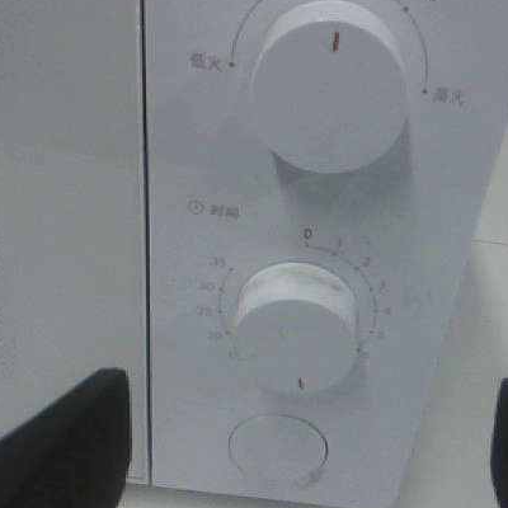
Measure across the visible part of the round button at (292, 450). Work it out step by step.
Real span ≈ 3.5 cm
Opposite edges: (228, 443), (327, 454)
Apparent span = √((327 − 228)² + (454 − 443)²) = 100 px
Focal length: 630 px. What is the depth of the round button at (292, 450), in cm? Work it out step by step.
Distance = focal length × real span ÷ apparent span = 630 × 3.5 ÷ 100 = 22.1 cm
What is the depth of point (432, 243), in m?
0.180
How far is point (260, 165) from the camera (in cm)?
16.8
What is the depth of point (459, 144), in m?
0.164
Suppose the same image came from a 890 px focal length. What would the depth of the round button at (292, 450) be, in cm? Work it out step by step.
Distance = focal length × real span ÷ apparent span = 890 × 3.5 ÷ 100 = 31.1 cm
